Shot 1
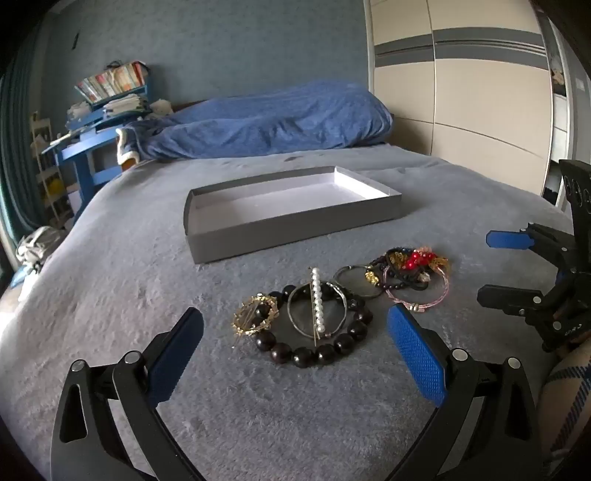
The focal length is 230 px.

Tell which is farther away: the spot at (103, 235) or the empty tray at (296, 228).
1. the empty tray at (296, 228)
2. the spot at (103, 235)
2
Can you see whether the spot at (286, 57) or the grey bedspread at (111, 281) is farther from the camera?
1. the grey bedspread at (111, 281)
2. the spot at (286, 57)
2
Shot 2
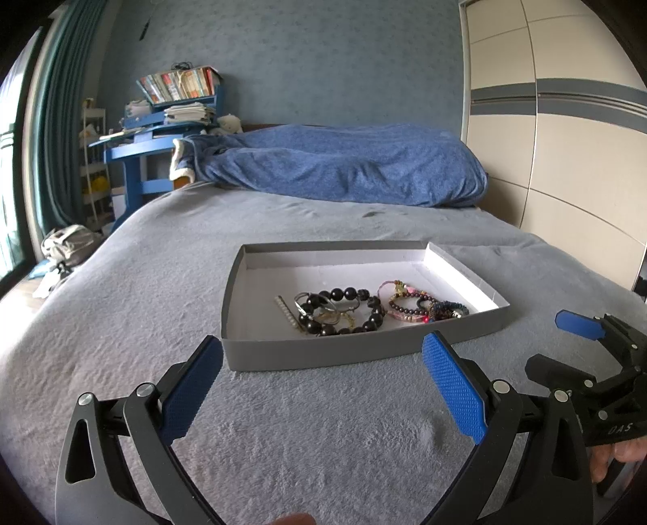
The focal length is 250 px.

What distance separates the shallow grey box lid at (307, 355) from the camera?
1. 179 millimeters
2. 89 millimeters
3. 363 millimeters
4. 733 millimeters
1
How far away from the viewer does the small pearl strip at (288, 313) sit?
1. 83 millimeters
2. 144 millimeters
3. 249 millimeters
3
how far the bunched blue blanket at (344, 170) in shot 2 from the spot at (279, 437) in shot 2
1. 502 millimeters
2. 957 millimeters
2
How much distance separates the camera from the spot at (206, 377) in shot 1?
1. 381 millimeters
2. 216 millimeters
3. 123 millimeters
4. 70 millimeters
3
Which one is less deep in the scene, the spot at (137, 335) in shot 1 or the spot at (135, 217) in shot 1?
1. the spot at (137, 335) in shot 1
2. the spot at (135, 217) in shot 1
1
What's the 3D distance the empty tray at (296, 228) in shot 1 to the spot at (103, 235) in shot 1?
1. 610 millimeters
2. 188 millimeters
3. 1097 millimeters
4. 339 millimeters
4
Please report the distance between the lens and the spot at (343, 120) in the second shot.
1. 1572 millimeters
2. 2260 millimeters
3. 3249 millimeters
1
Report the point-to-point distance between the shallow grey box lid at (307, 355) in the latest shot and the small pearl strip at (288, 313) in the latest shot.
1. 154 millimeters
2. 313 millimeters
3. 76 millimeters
3
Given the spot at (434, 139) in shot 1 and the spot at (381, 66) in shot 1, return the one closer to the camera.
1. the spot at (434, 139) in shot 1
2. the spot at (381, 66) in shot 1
1
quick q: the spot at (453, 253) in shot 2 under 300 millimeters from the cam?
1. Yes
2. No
2
